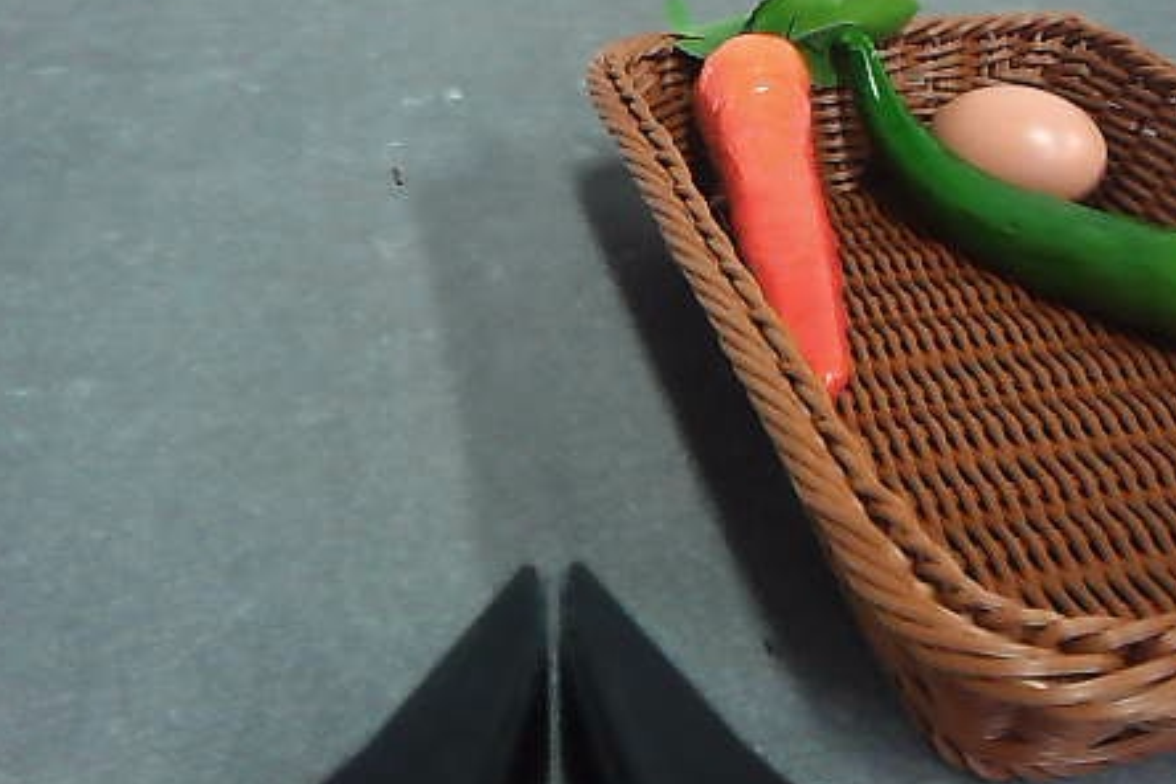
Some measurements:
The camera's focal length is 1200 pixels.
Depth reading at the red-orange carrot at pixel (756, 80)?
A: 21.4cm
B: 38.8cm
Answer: B
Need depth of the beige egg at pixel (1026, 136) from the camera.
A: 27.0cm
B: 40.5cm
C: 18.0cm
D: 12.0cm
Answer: B
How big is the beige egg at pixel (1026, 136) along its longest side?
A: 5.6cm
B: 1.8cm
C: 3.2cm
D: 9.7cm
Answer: A
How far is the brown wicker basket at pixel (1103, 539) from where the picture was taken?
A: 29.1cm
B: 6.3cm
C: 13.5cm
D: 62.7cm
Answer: A
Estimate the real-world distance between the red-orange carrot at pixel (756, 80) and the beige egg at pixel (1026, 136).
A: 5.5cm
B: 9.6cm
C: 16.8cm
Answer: B
